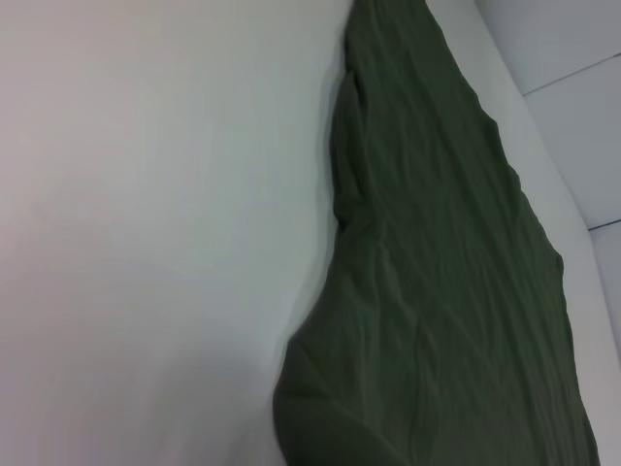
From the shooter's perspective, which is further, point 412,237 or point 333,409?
point 412,237

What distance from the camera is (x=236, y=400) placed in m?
0.202

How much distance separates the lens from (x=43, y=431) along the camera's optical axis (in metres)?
0.143

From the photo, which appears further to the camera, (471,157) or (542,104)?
(542,104)

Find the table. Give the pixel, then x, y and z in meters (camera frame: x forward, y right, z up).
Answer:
(146,243), at (0.190, -0.051, -0.002)

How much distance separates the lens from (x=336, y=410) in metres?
0.223

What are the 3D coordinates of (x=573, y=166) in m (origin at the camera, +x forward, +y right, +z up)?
(1.115, 0.504, 0.132)

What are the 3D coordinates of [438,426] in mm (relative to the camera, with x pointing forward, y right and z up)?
(318, 72, -101)

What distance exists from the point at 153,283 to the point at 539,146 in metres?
0.967

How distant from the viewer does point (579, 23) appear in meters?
0.916

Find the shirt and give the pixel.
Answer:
[437,291]

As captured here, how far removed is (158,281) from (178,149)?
0.177 ft

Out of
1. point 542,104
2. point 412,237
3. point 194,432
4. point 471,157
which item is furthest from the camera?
point 542,104

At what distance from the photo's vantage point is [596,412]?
2.342 ft

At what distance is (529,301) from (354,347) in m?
0.397

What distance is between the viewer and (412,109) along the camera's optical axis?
1.561 feet

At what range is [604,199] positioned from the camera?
3.820 ft

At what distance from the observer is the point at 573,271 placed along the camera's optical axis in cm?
91.8

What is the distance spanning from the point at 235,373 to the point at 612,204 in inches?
45.52
